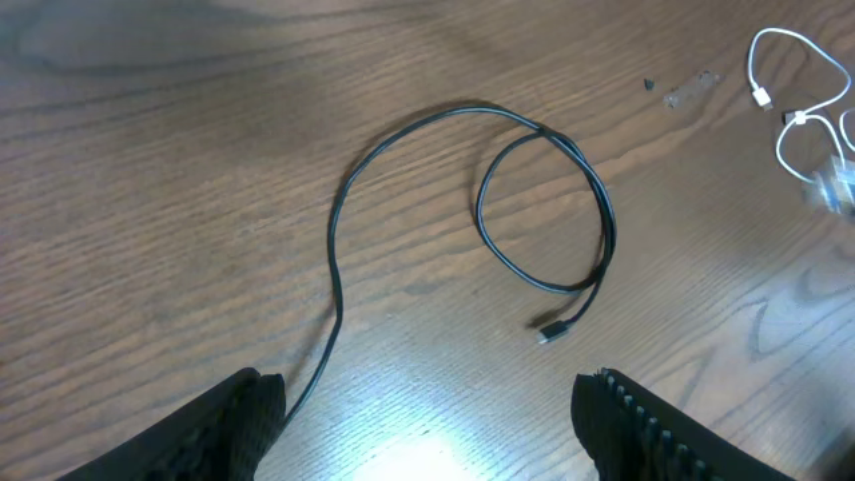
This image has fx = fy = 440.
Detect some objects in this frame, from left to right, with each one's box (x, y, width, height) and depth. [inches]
1. clear plastic piece: [663, 71, 61, 37], 17.0 in
2. white cable: [747, 28, 108, 155], 17.7 in

